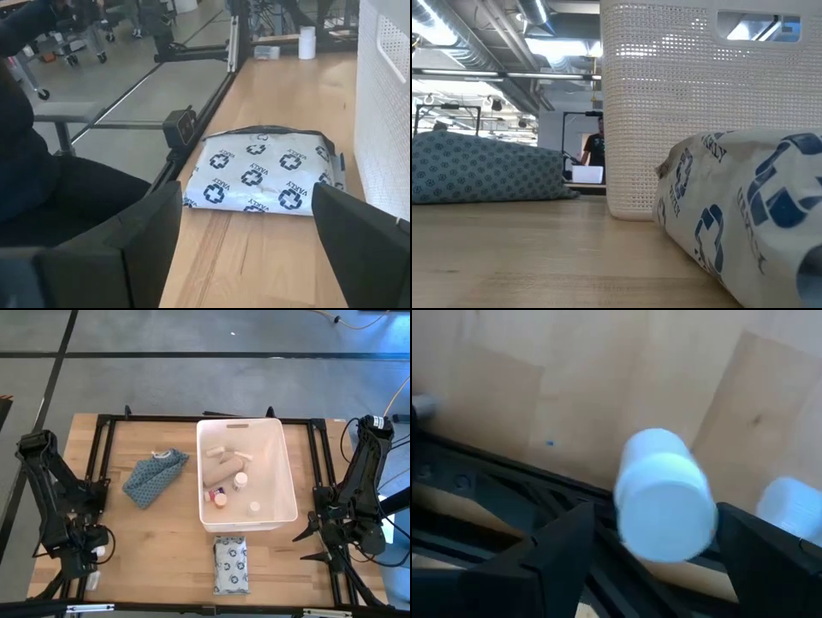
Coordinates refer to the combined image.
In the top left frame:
Is the robot's tool lined up with the flat patterned soft pack at 260,172, allowing 0.04 meters of error? (yes/no) Answer: no
If the end effector travels 0.08 meters straight along where it's pointed, does it stop short of the flat patterned soft pack at 260,172? (yes/no) Answer: yes
